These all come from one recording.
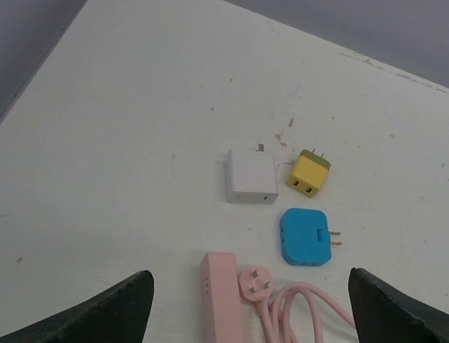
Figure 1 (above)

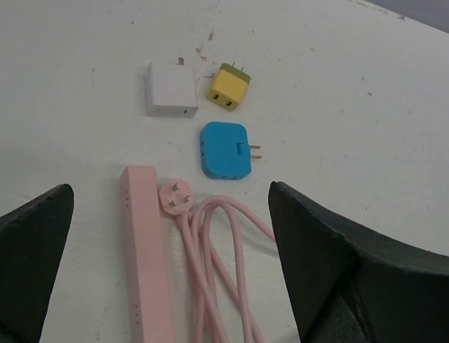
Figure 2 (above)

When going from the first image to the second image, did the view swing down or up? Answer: down
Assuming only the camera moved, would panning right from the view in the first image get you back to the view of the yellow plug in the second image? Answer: yes
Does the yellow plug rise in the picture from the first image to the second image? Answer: yes
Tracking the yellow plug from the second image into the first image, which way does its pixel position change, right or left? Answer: right
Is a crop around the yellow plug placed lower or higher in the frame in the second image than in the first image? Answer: higher
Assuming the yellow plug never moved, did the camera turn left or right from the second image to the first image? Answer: left
